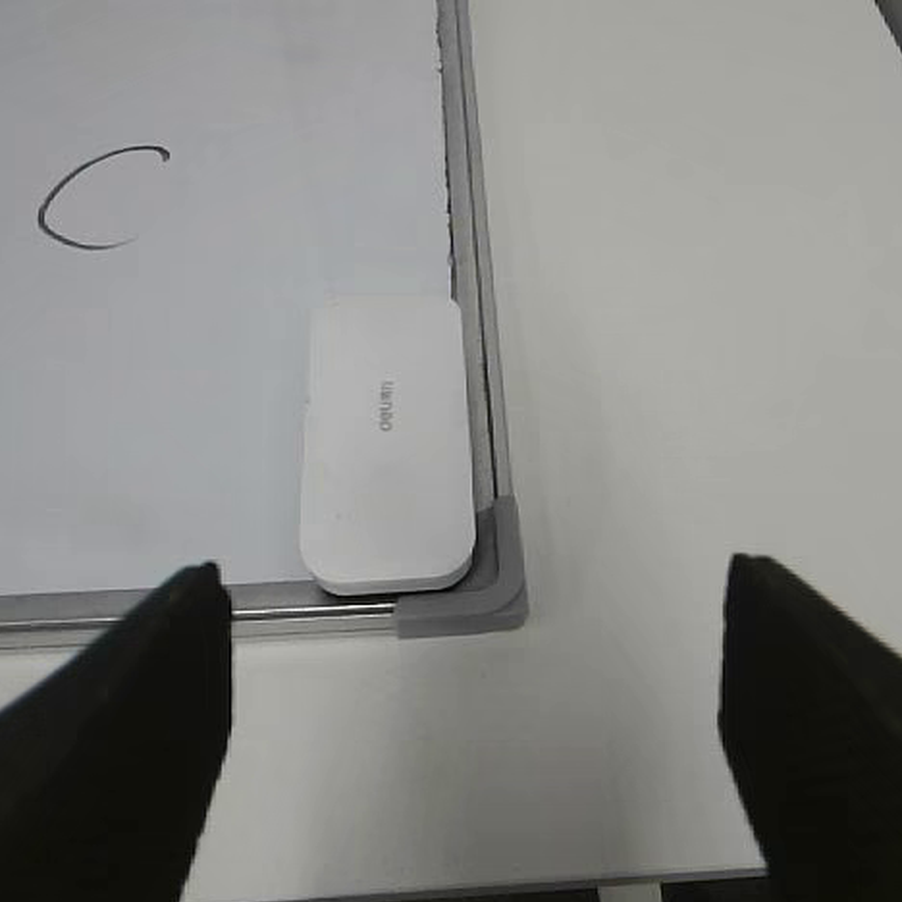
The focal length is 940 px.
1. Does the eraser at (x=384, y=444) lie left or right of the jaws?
Left.
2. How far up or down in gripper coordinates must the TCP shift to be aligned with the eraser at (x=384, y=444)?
Down 9.0 centimetres.
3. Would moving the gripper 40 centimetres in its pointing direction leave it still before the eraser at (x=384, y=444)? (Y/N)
N.
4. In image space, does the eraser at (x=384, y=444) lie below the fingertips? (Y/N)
N.
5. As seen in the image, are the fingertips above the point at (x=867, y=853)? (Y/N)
Y.
